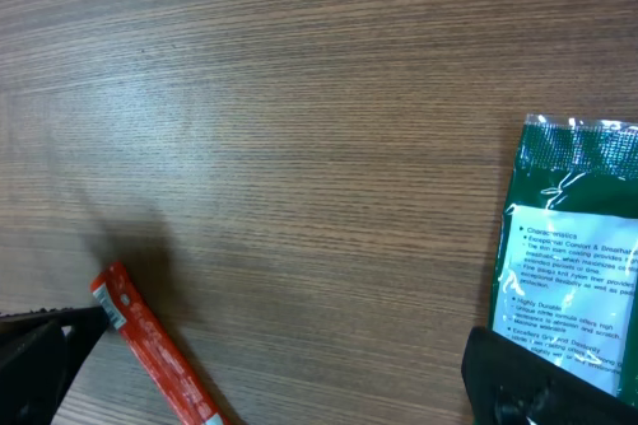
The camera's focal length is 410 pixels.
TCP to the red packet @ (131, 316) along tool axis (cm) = 15
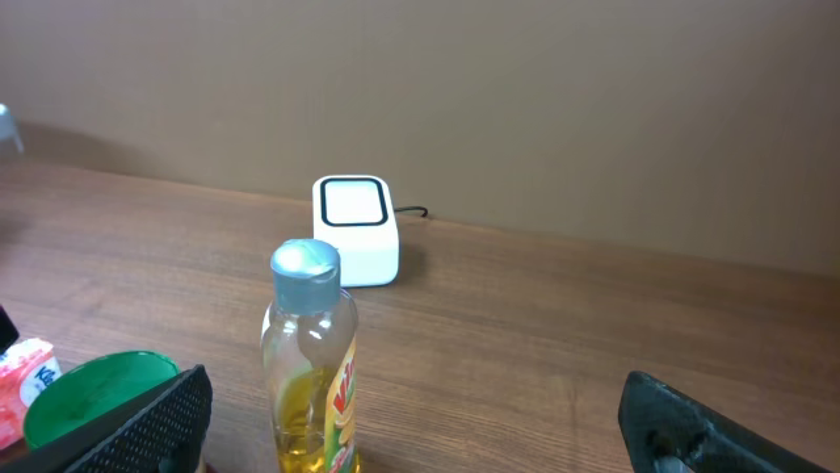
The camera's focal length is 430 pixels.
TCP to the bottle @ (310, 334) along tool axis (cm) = 9
